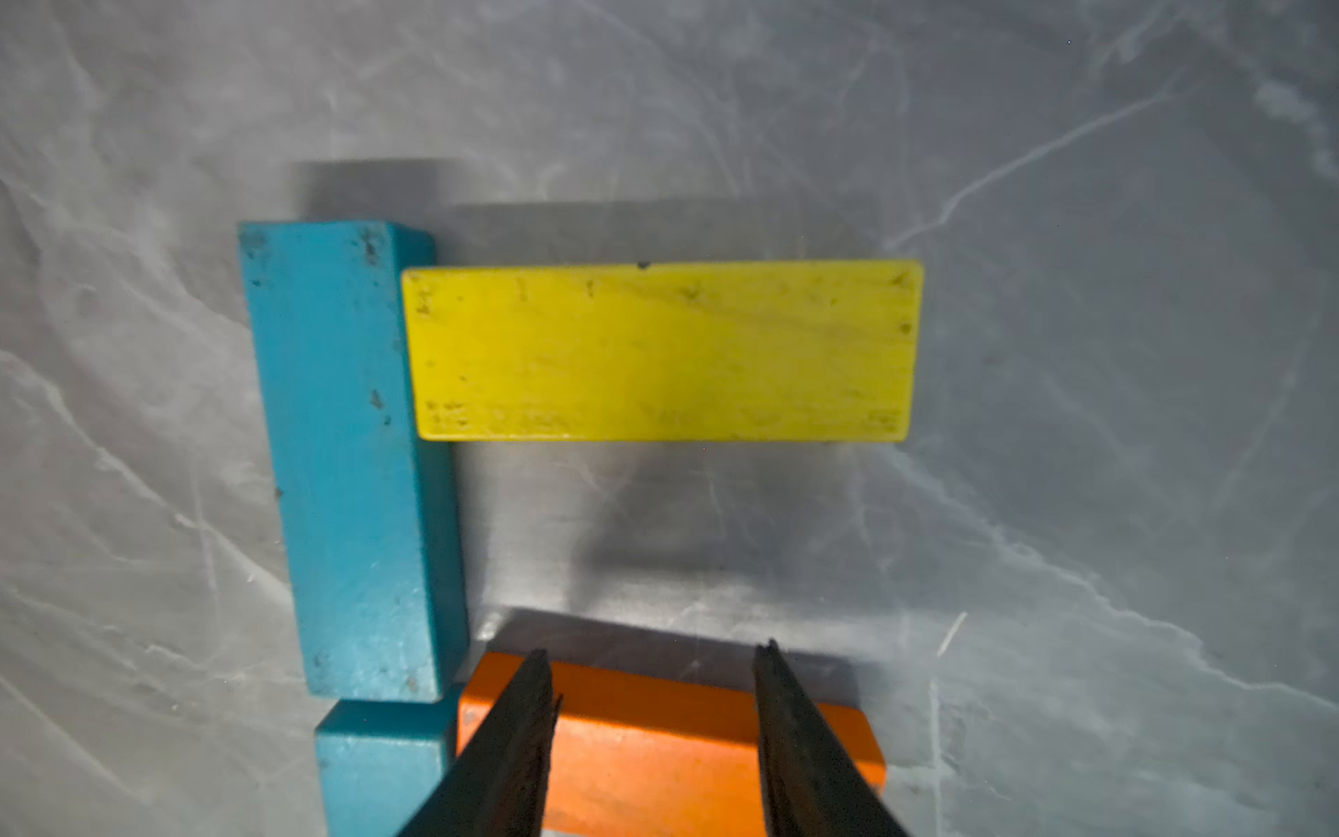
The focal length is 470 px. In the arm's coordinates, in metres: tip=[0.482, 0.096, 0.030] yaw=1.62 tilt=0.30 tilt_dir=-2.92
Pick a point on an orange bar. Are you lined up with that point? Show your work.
Orange bar: at (653, 731)
Where the gripper would land: (661, 631)
Error right in the image ~ -0.001 m
Error up in the image ~ -0.013 m
Image right, in the arm's axes = (cos(yaw), sin(yaw)) = (cos(1.62), sin(1.62)) = (-0.049, 0.999)
Image up, in the arm's axes = (-sin(yaw), cos(yaw)) = (-0.999, -0.049)
Move = error right * image right + error up * image up = -0.001 * (-0.049, 0.999) + (-0.013) * (-0.999, -0.049) = (0.013, 0.000) m
Goal = tip + move = (0.482, 0.096) + (0.013, 0.000) = (0.495, 0.096) m
Length of the move = sqrt(0.013**2 + 0.000**2) = 0.013 m
Lined up (within 0.02 m)? 0.013 < 0.02, so yes
